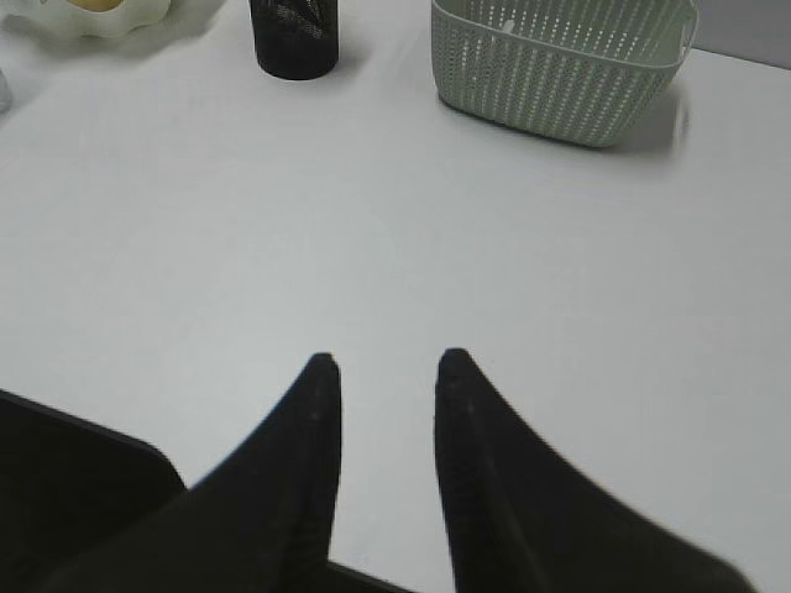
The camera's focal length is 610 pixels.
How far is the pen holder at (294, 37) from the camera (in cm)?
52.9
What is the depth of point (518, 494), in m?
0.073
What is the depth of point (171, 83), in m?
0.530
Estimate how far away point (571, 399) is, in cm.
37.3
